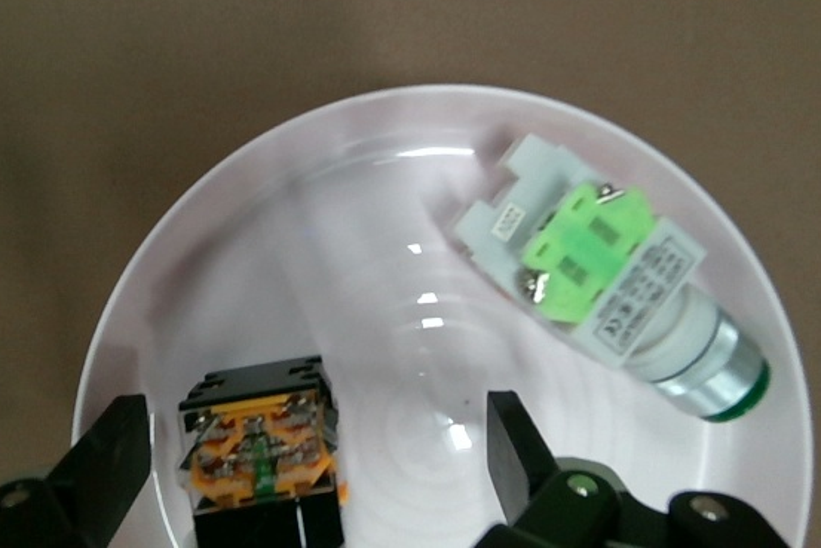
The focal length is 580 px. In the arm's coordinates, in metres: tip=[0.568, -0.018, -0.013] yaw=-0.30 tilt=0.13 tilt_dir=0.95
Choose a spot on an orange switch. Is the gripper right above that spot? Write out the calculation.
Orange switch: at (265, 446)
Spot straight below the gripper: (317, 403)
Error right in the image: about -0.012 m
Error up in the image: about 0.002 m
Image right, in the arm's axes = (cos(yaw), sin(yaw)) = (cos(-0.30), sin(-0.30)) = (0.955, -0.296)
Image up, in the arm's axes = (-sin(yaw), cos(yaw)) = (0.296, 0.955)
Move = error right * image right + error up * image up = -0.012 * (0.955, -0.296) + 0.002 * (0.296, 0.955) = (-0.011, 0.005) m
New position = tip + move = (0.568, -0.018) + (-0.011, 0.005) = (0.557, -0.013) m
Length of the move = sqrt((-0.011)^2 + 0.005^2) = 0.012 m
Lined up (within 0.02 m)? 0.012 < 0.02, so yes
